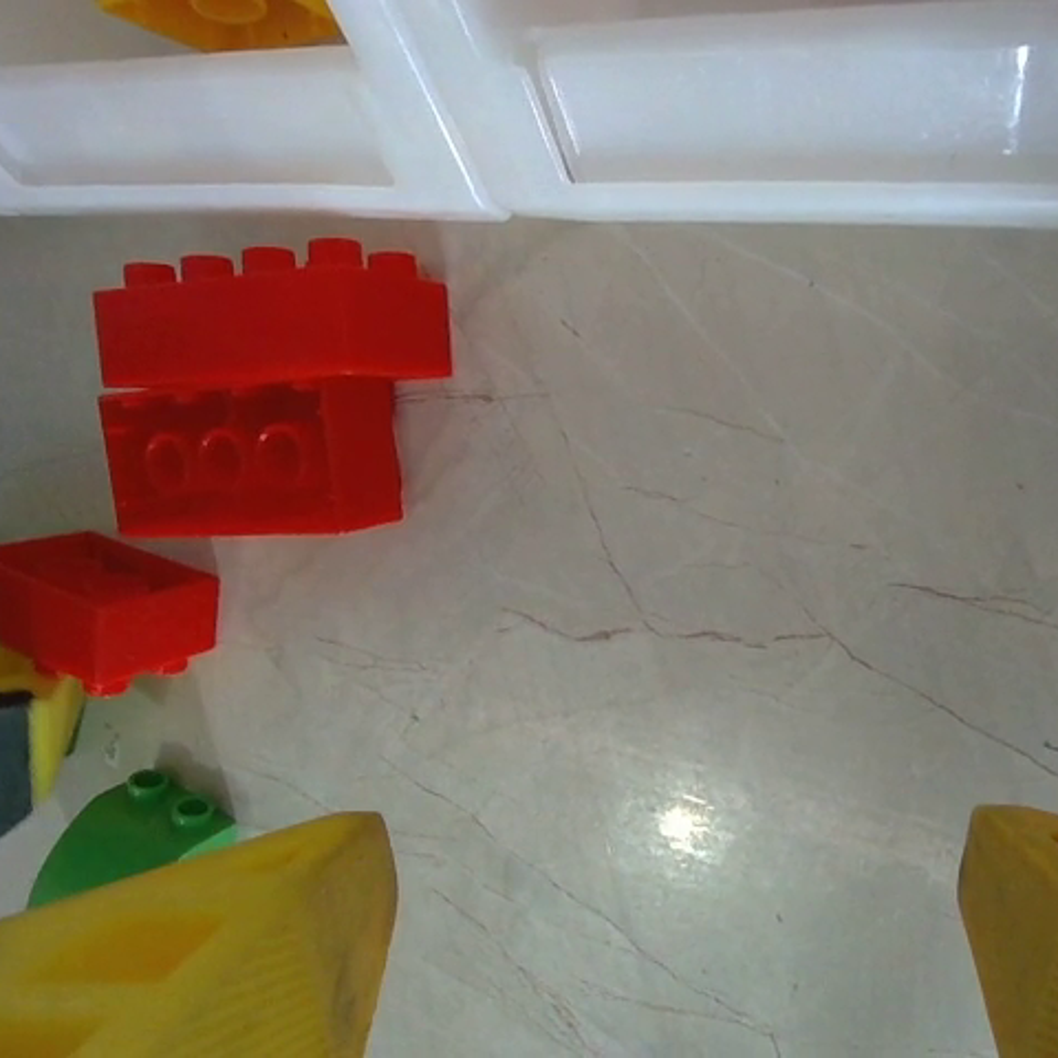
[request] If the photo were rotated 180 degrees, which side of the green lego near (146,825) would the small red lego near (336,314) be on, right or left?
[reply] left
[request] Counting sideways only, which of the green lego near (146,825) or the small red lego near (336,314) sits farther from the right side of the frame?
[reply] the green lego
